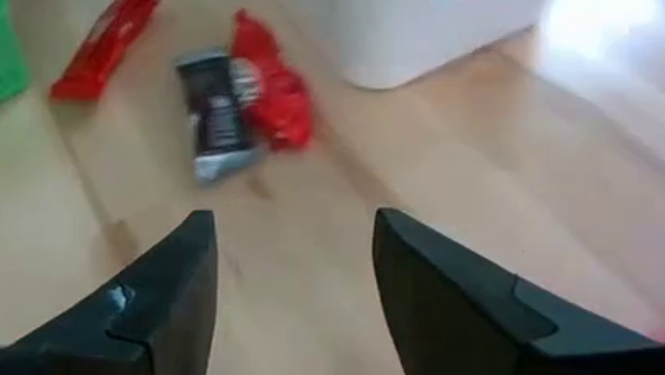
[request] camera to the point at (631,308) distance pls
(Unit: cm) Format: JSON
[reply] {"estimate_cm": 21.0}
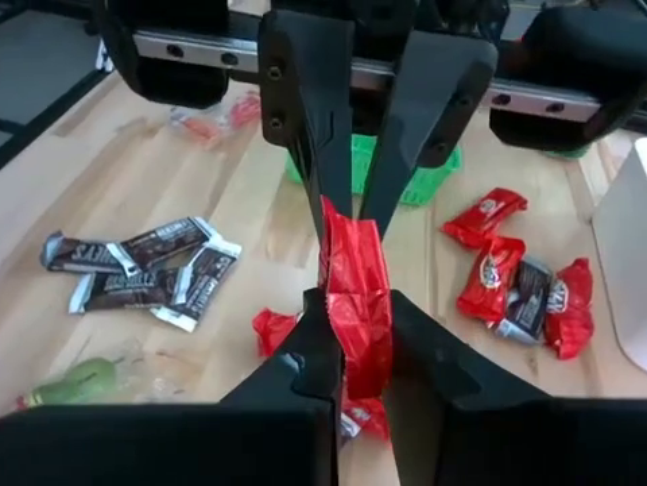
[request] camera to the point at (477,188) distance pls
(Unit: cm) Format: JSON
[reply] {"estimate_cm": 43.0}
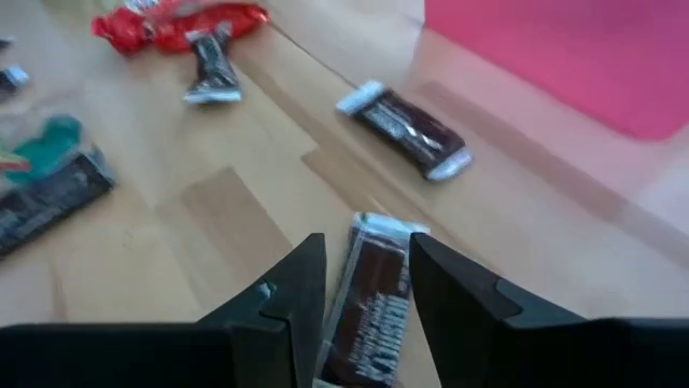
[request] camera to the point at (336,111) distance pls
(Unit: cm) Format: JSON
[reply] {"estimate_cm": 20.0}
